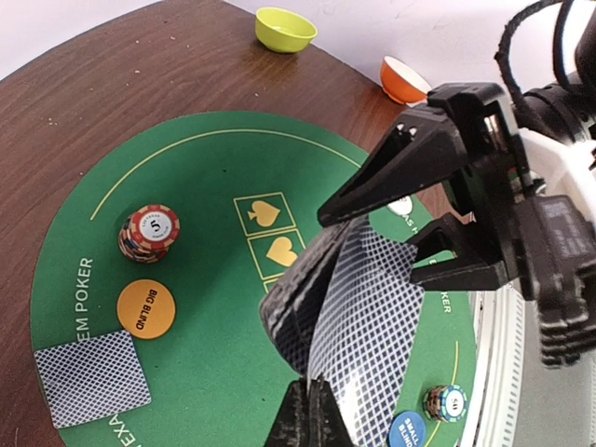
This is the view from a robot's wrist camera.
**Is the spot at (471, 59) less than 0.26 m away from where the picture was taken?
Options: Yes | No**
No

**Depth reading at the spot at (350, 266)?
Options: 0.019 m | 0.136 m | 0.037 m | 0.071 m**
0.136 m

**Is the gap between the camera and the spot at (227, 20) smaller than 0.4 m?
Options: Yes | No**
No

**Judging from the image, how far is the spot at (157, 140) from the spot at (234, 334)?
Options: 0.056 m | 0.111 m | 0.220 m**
0.220 m

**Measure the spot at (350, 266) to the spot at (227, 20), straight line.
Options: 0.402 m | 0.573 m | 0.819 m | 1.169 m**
0.573 m

